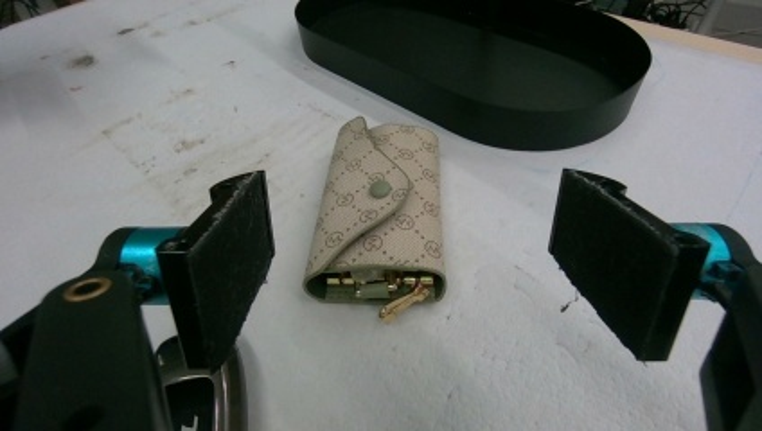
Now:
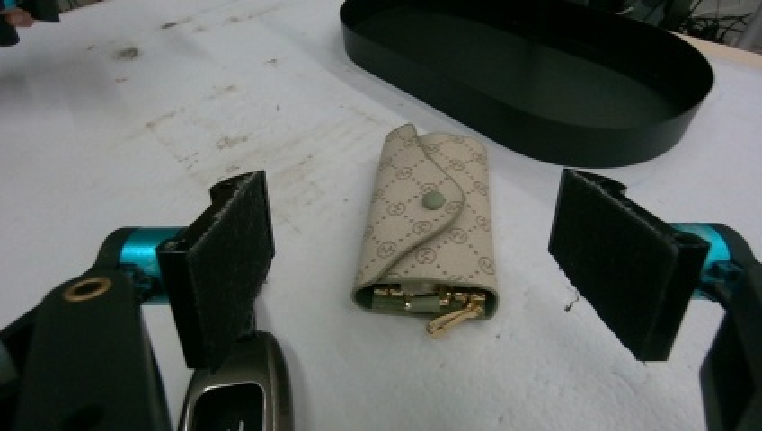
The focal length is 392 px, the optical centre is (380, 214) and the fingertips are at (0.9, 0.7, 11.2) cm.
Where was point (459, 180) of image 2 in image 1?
[407, 168]
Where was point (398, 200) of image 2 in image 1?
[346, 191]
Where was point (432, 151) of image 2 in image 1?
[381, 142]
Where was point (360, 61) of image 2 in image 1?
[317, 59]
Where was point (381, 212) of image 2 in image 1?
[331, 204]
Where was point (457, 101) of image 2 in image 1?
[411, 93]
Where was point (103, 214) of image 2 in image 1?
[58, 224]
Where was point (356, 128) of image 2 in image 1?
[313, 124]
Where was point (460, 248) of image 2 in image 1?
[407, 234]
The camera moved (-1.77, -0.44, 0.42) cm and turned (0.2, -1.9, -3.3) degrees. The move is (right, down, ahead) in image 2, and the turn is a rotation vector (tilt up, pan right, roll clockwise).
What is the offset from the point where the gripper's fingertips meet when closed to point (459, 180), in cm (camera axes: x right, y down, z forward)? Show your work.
Match in image 1: (407, 168)
Lens distortion: small
Corrected for the turn = (407, 168) rotated by (-0.2, 1.9, 3.3) degrees = (423, 171)
Parallax in x = 423 - 459 = -36 px
Pixels from centre = 423 - 380 = 43 px
Depth = (focal length * move right - pixels from centre * move ahead) / parallax = (392 * (-1.77) - 43 * 0.42) / (-36) = (-693.84 - 18.06) / (-36) = -711.9 / (-36) = 19.8 cm
Right of the camera = (x - centre x) * depth / focal length = (459 - 380) * 19.8 / 392 = 4.0 cm
Down from the camera = (y - centre y) * depth / focal length = (180 - 214) * 19.8 / 392 = -1.7 cm
Offset = (right, down, depth) - fingertips = (4.0, -1.7, 19.8) - (0.9, 0.7, 11.2) = (3.1, -2.4, 8.6) cm
Is that point where the fingertips would close? no
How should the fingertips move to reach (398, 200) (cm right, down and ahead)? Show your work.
Match in image 1: (346, 191)
Lens distortion: small
Corrected for the turn = (346, 191) rotated by (-0.2, 1.9, 3.3) degrees = (360, 191)
Parallax in x = 360 - 398 = -38 px
Pixels from centre = 360 - 380 = -20 px
Depth = (focal length * move right - pixels from centre * move ahead) / parallax = (392 * (-1.77) - (-20) * 0.42) / (-38) = (-693.84 - (-8.4)) / (-38) = -685.44 / (-38) = 18.0 cm
Right of the camera = (x - centre x) * depth / focal length = (398 - 380) * 18.0 / 392 = 0.8 cm
Down from the camera = (y - centre y) * depth / focal length = (200 - 214) * 18.0 / 392 = -0.6 cm
Offset = (right, down, depth) - fingertips = (0.8, -0.6, 18.0) - (0.9, 0.7, 11.2) = (-0.1, -1.3, 6.8) cm
Is that point where the fingertips would close? no
